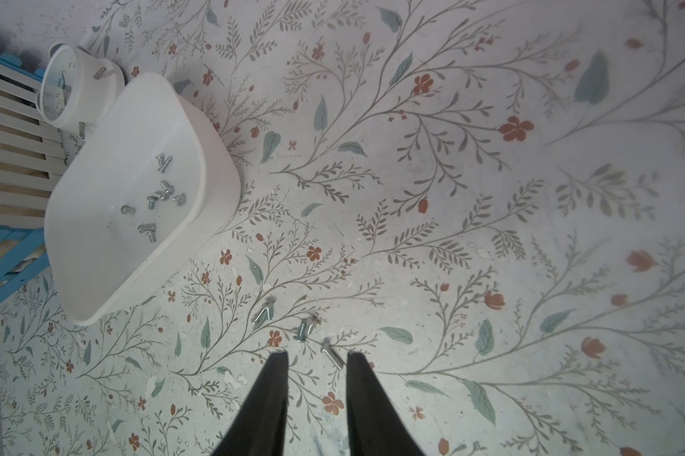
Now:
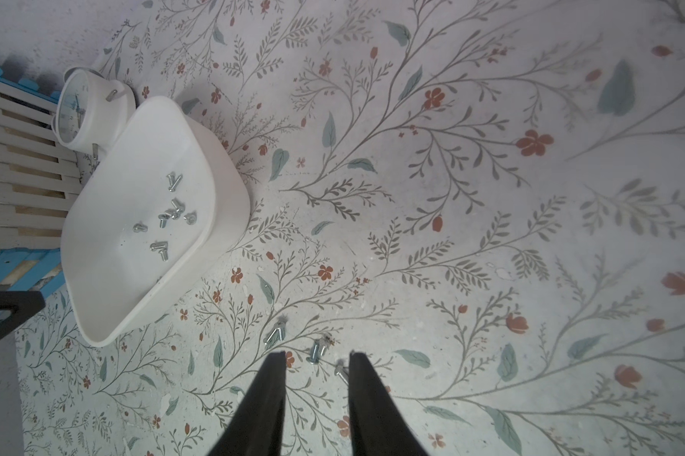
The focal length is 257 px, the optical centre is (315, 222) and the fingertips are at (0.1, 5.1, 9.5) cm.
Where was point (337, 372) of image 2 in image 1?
[323, 349]
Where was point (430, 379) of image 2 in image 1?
[412, 354]
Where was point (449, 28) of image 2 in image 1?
[439, 16]
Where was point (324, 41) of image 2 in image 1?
[318, 25]
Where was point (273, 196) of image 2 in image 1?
[263, 178]
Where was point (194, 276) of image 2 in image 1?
[182, 257]
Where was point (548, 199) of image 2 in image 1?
[526, 182]
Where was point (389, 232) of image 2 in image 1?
[377, 214]
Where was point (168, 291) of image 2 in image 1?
[155, 272]
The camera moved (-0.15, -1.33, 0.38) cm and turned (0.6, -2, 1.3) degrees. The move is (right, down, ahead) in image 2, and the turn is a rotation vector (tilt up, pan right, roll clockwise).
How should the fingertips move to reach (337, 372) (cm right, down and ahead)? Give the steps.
Same point in image 1: (323, 349)
Lens distortion: small, but non-square pixels can throw off triangulation
Estimated depth ~ 21.9 cm
Right of the camera ~ 1.9 cm
Down from the camera ~ 12.0 cm
From the fingertips = (right, down, depth) - fingertips = (1.9, 12.0, 21.9) - (0.1, 5.1, 9.5) = (1.8, 6.9, 12.4) cm
Would closing now pinch that exact spot? no
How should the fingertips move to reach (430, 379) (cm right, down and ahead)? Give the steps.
Same point in image 1: (412, 354)
Lens distortion: small, but non-square pixels can throw off triangulation
Estimated depth ~ 19.5 cm
Right of the camera ~ 8.7 cm
Down from the camera ~ 11.2 cm
From the fingertips = (right, down, depth) - fingertips = (8.7, 11.2, 19.5) - (0.1, 5.1, 9.5) = (8.6, 6.1, 10.0) cm
Would closing now pinch that exact spot? no
